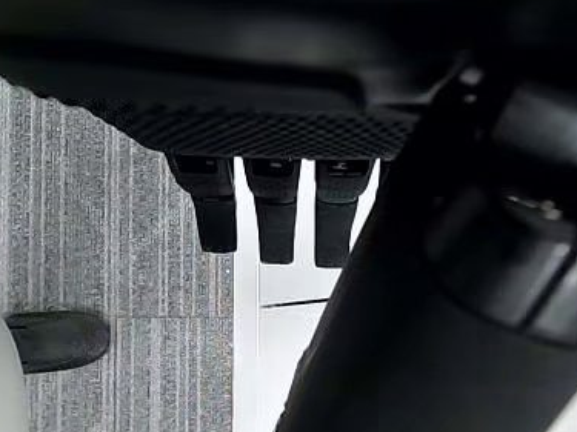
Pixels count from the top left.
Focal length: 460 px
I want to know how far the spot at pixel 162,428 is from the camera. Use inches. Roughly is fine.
21 inches
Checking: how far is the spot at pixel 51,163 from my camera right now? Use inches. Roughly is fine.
22 inches
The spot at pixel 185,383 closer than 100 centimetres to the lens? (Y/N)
Y
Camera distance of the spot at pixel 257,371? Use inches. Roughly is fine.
21 inches
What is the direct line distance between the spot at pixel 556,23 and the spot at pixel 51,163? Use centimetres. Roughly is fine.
60 centimetres
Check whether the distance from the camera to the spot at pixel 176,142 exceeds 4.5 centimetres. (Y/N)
Y
